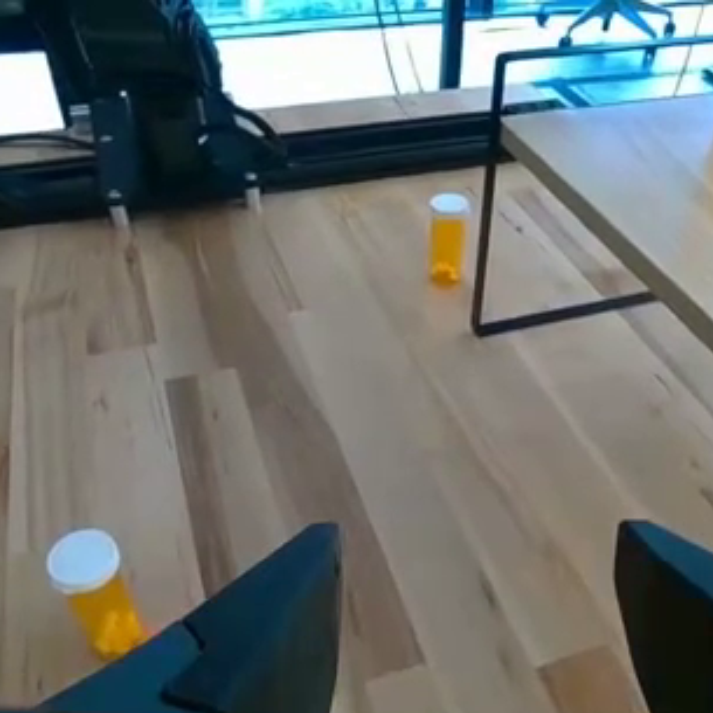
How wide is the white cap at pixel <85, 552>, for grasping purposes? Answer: 2.7 cm
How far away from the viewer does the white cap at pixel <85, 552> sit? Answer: 29.7 cm
